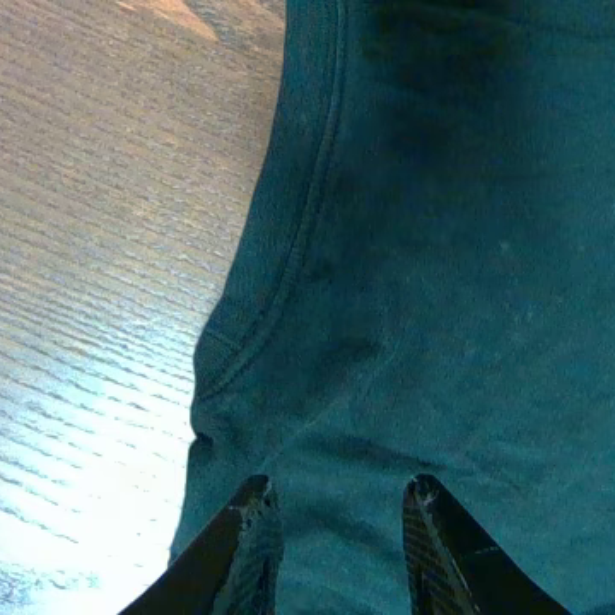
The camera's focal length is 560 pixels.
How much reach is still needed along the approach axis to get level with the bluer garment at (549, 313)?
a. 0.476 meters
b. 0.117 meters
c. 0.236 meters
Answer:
b. 0.117 meters
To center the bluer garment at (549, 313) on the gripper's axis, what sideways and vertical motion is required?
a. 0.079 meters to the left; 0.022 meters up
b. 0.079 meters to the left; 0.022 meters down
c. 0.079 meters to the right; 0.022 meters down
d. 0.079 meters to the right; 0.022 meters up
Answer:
c. 0.079 meters to the right; 0.022 meters down
